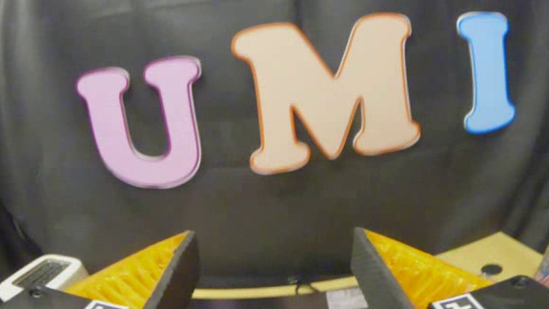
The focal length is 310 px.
- the light wooden table at (501,257) camera depth: 56.1 centimeters
- the point at (218,271) depth (from camera): 68.0 centimeters
- farther of the point at (263,235) and the point at (307,10): the point at (263,235)
